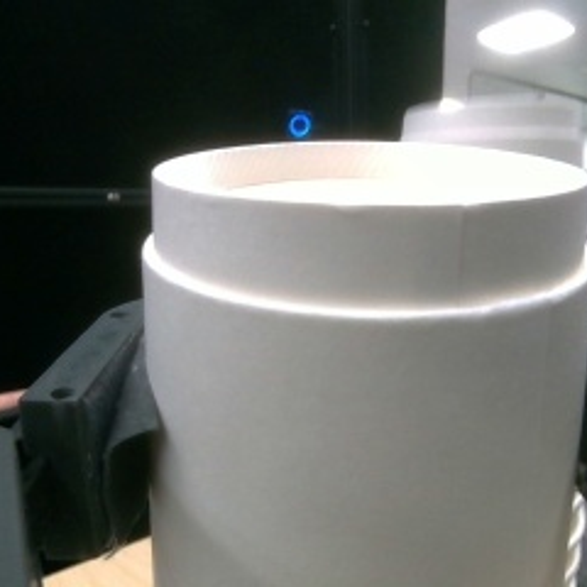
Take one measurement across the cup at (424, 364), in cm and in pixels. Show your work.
Real span ~ 5.7 cm
Opposite edges: (147, 364), (585, 364)
Span in pixels = 585 - 147 = 438 px
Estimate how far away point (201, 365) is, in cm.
6.3
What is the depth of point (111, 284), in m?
1.250
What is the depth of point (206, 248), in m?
0.060
